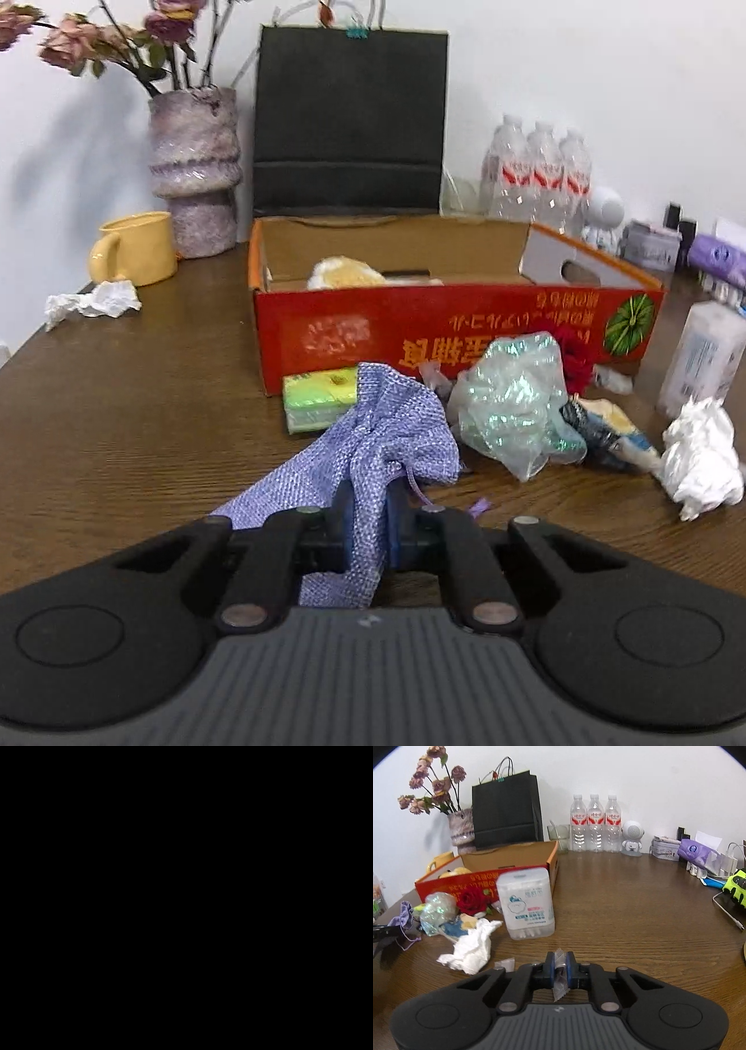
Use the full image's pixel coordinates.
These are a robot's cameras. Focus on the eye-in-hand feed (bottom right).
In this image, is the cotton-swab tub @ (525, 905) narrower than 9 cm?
Yes.

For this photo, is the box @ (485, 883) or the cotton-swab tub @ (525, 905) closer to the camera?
The cotton-swab tub.

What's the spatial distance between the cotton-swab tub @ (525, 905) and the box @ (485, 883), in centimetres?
I'd say 13.9 cm.

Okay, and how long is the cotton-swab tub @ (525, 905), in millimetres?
around 92 mm

